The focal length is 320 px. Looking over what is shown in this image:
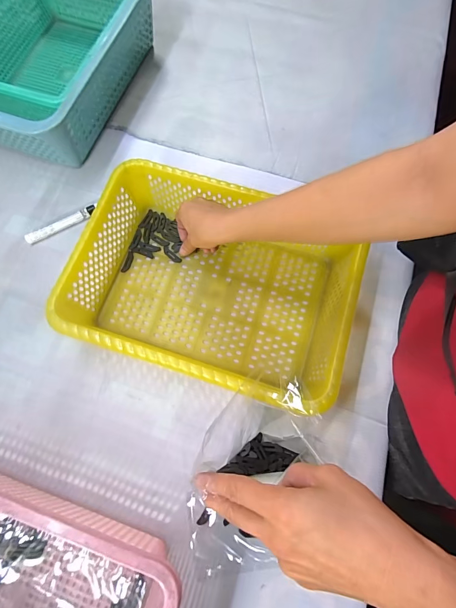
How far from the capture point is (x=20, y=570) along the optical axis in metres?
0.384

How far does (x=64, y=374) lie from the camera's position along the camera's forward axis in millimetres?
453

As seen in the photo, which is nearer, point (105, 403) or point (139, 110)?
point (105, 403)

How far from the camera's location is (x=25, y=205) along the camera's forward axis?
53.2cm

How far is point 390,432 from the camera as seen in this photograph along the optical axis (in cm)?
40.6

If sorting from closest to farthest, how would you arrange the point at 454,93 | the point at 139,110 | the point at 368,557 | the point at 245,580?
1. the point at 368,557
2. the point at 245,580
3. the point at 139,110
4. the point at 454,93

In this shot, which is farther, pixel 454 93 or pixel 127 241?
pixel 454 93

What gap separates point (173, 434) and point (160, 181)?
352 mm

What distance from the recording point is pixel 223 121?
1.893ft

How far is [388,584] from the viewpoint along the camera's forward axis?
0.579 feet

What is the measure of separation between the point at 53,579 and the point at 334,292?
496 millimetres

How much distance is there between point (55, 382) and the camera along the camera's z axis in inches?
17.71

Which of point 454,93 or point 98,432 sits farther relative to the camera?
point 454,93

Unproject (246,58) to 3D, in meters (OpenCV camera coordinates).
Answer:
(0.035, -0.468, 0.613)

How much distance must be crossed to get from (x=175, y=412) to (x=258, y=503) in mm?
235

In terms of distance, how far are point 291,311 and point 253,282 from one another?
7.1 centimetres

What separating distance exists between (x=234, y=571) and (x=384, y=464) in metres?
0.221

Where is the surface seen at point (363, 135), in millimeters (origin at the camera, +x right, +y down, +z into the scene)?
(243, -302, 575)

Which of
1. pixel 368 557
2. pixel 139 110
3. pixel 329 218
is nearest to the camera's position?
pixel 368 557

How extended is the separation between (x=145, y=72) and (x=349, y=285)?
553 millimetres

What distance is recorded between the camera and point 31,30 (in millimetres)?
608

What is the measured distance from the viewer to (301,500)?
0.674 ft

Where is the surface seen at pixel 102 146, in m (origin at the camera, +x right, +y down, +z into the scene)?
(-0.218, -0.273, 0.558)
